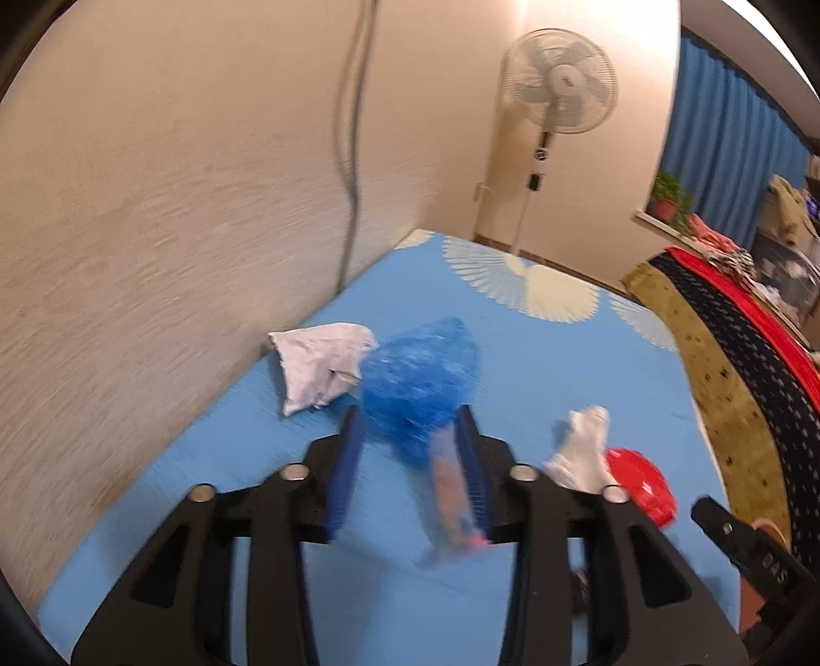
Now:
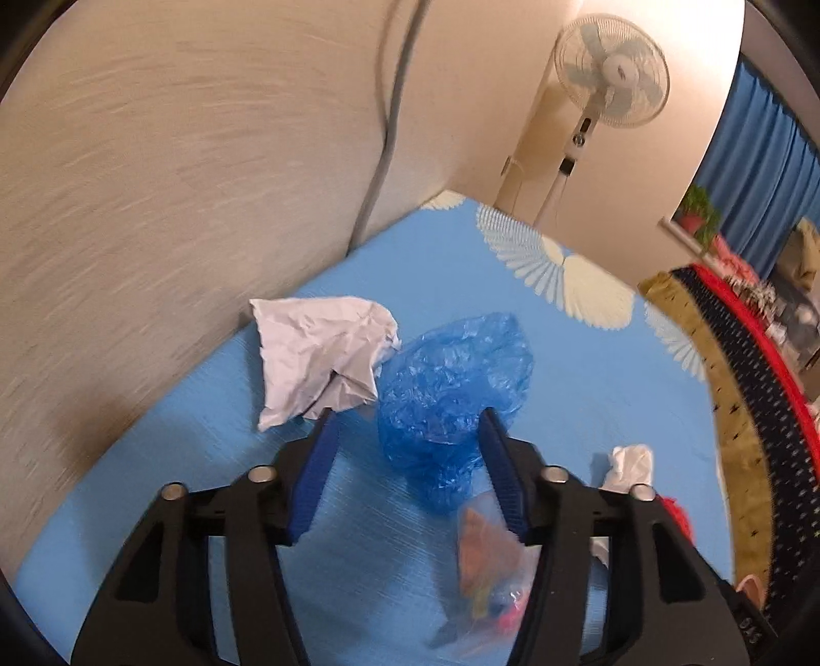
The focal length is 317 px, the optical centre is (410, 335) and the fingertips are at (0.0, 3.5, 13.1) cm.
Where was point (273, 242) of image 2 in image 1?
[278, 291]
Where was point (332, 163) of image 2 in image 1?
[315, 228]
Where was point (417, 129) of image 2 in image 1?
[380, 184]
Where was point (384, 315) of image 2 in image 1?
[364, 331]
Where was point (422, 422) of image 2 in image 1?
[392, 393]
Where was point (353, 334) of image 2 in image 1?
[344, 346]
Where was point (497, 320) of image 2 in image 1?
[446, 323]
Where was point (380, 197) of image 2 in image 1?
[357, 246]
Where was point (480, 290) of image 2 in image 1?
[447, 307]
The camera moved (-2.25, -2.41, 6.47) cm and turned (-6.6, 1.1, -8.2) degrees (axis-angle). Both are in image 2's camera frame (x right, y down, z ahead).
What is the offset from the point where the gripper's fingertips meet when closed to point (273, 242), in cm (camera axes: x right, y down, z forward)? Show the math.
In image 1: (278, 291)
Lens distortion: too large to triangulate
Depth: about 16.8 cm
Right of the camera: about -8.0 cm
Down from the camera: about -5.5 cm
Offset = (right, down, depth) - fingertips = (-8.0, -5.5, 16.8) - (0.0, 3.5, 13.1) = (-8.0, -9.0, 3.7) cm
If I closed now, would that point be between the fingertips? no
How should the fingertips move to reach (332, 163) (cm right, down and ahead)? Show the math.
In image 1: (315, 228)
Lens distortion: too large to triangulate
Depth: about 17.6 cm
Right of the camera: about -4.9 cm
Down from the camera: about -10.9 cm
Offset = (right, down, depth) - fingertips = (-4.9, -10.9, 17.6) - (0.0, 3.5, 13.1) = (-4.9, -14.4, 4.5) cm
If I closed now, would that point be between the fingertips? no
